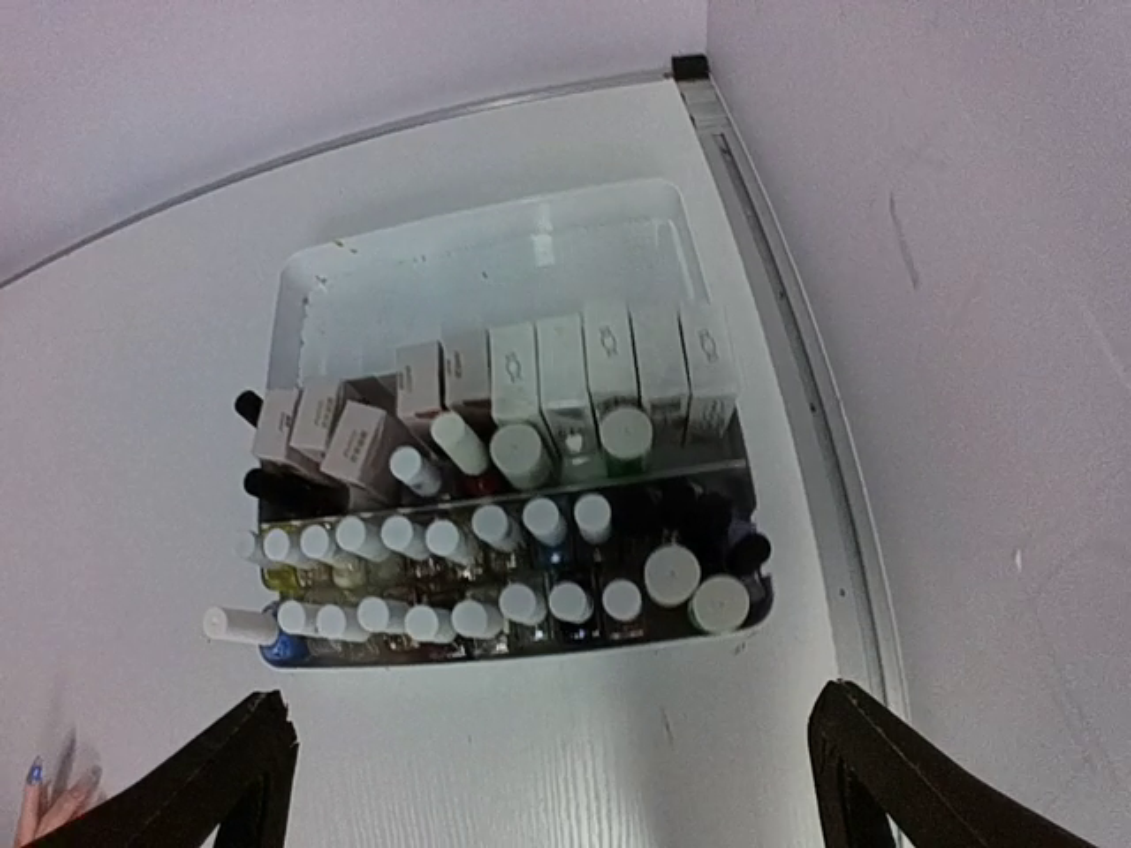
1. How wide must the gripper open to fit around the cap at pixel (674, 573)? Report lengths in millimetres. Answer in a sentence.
For the cap at pixel (674, 573), the width is 22 millimetres.
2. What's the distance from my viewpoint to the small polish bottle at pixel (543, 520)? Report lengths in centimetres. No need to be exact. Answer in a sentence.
The distance from the camera to the small polish bottle at pixel (543, 520) is 25 centimetres.
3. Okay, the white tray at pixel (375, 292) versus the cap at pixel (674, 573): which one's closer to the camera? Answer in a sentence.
For the white tray at pixel (375, 292) versus the cap at pixel (674, 573), closer to the camera is the cap.
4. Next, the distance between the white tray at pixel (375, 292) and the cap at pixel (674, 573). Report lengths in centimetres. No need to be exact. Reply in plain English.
Straight-line distance, the white tray at pixel (375, 292) to the cap at pixel (674, 573): 27 centimetres.
